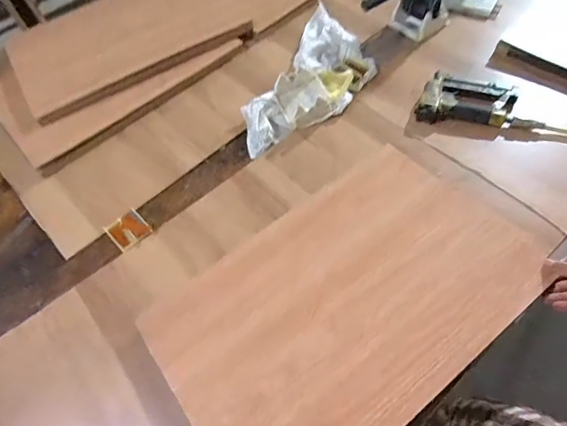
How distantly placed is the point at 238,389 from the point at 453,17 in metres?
0.982

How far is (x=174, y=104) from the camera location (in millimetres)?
966

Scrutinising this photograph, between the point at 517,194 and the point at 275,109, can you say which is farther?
the point at 275,109

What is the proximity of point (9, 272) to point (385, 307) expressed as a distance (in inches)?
26.67

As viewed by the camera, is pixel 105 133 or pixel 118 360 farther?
pixel 105 133

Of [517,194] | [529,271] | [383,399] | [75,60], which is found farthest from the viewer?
[75,60]

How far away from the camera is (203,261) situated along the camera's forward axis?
71.0cm

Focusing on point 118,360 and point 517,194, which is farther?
point 517,194

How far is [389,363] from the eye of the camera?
1.863ft

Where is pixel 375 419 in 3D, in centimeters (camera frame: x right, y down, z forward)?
(12.3, 27.5, 54.0)

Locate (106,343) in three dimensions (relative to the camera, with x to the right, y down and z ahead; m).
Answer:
(-0.281, 0.207, 0.660)

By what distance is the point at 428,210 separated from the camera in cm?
71.4

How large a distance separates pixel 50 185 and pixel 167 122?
0.274 m

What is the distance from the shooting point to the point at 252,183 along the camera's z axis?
2.690ft

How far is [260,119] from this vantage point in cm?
87.2

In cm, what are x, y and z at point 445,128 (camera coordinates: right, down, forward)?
(32.7, -17.0, 82.2)

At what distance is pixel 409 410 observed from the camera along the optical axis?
1.754ft

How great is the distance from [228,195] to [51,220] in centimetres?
35.1

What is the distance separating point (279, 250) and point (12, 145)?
659 millimetres

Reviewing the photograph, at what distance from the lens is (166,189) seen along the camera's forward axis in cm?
83.3

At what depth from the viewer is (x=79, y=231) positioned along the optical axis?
80.0 cm

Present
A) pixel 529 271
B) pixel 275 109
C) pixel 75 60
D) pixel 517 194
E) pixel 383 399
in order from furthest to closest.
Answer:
pixel 75 60
pixel 275 109
pixel 517 194
pixel 529 271
pixel 383 399

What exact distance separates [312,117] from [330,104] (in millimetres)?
50
